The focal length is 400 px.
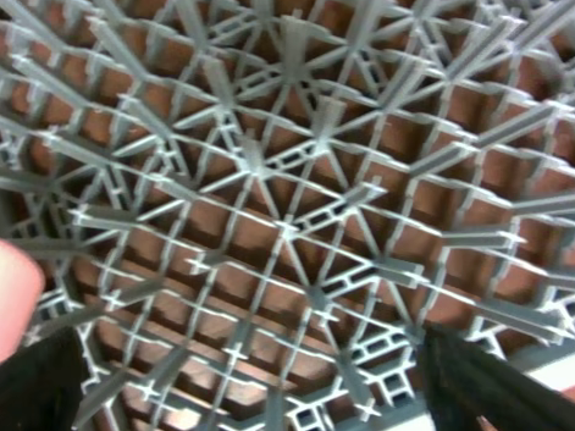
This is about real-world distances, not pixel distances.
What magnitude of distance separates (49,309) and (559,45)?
42.6 centimetres

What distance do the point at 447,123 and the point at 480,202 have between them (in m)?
0.062

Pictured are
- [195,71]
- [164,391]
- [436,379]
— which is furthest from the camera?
[195,71]

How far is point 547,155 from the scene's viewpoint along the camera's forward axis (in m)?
0.301

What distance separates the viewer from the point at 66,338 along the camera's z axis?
84 millimetres

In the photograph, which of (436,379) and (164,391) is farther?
(164,391)

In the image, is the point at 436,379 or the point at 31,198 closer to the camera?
the point at 436,379

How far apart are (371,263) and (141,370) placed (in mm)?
194

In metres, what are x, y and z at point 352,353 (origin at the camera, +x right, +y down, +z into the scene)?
(0.046, 0.100, 0.294)

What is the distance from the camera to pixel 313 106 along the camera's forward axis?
30.4cm

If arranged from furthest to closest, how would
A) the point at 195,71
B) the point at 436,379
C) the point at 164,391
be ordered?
the point at 195,71
the point at 164,391
the point at 436,379

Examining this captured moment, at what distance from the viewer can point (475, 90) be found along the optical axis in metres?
0.305

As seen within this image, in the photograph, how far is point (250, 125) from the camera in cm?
30.3

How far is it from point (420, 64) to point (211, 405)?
0.293 metres

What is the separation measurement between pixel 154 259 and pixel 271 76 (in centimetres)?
16.8

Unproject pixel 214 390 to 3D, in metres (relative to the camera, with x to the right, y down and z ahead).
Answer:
(-0.057, 0.134, 0.300)

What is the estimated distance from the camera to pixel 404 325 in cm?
29.2

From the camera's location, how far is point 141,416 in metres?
0.298

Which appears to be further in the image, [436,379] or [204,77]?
[204,77]

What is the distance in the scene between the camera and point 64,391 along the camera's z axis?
83 millimetres

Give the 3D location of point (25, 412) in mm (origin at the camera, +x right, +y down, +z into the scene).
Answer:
(-50, 37, 69)

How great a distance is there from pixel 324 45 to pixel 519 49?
13.7 centimetres

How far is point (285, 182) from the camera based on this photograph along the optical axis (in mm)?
300
